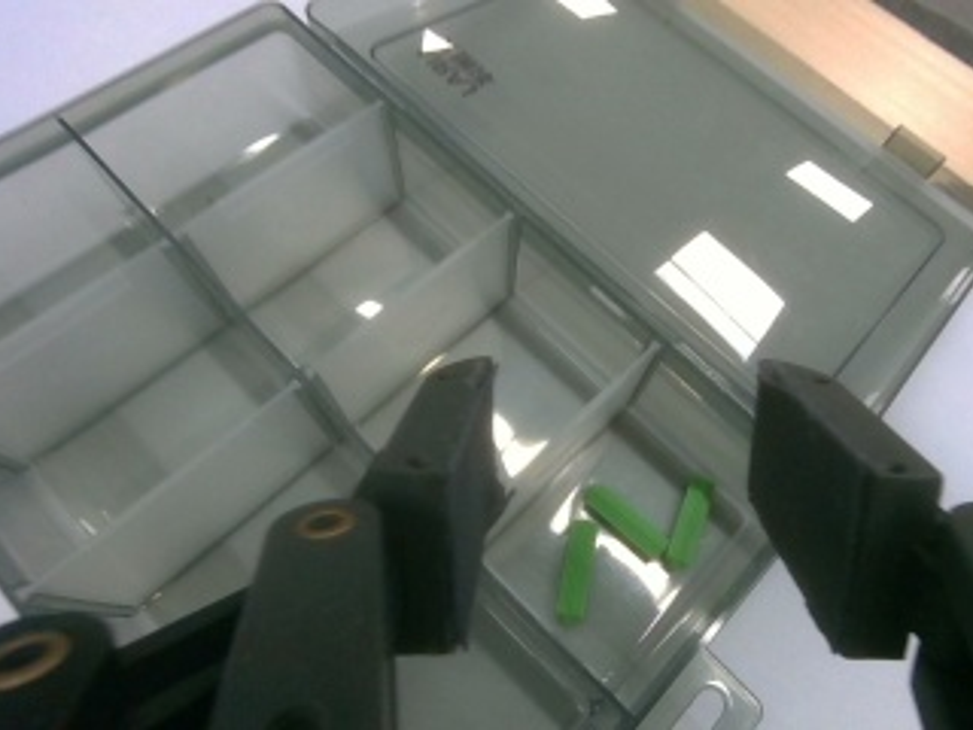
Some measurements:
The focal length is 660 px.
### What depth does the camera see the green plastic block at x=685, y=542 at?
about 6.8 inches

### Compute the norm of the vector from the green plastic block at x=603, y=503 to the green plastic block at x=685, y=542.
about 0.9 inches

